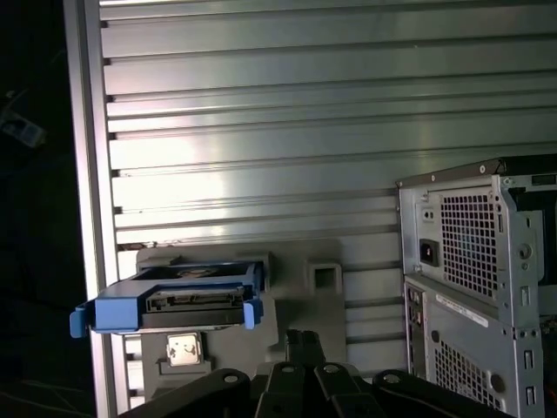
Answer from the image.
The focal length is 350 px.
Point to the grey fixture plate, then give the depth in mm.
(296,300), 368 mm

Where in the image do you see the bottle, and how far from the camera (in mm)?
bottle not visible

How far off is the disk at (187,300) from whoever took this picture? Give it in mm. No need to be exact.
216

